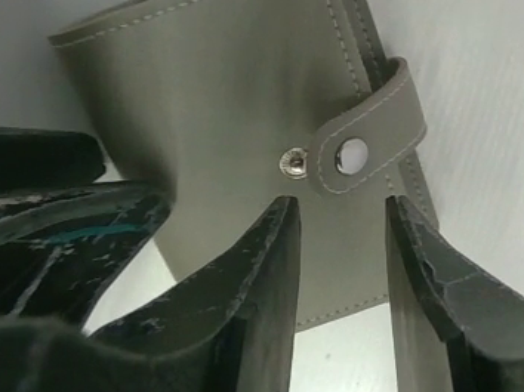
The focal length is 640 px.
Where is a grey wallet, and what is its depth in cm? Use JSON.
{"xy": [252, 104], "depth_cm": 16.5}
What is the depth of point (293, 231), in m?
0.130
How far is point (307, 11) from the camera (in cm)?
15.8
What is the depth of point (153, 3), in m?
0.153
